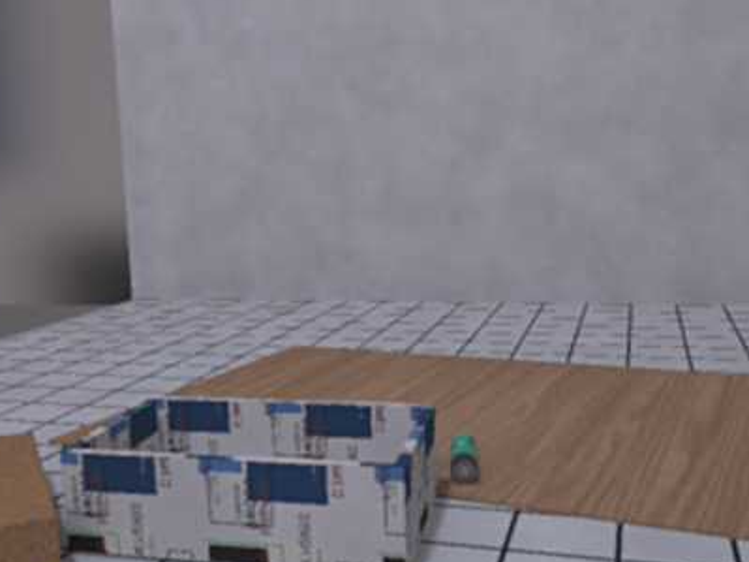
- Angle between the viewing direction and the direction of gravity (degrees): 83
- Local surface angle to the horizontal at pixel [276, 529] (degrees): 90
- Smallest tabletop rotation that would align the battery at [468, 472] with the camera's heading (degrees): 5
